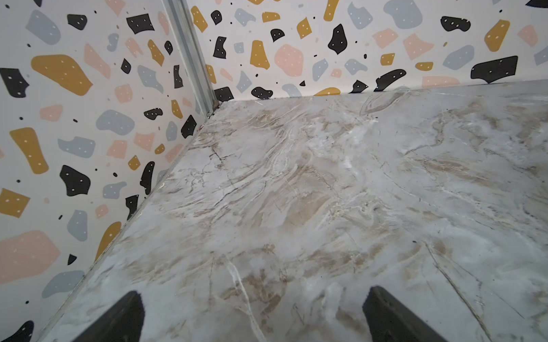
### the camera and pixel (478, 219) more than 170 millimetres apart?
yes

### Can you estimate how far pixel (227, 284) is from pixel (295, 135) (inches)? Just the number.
8.7

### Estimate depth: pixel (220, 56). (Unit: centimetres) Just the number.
47.2

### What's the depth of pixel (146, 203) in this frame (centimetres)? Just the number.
30.6

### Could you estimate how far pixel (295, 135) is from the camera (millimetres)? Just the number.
354

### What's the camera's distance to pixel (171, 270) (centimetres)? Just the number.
22.5

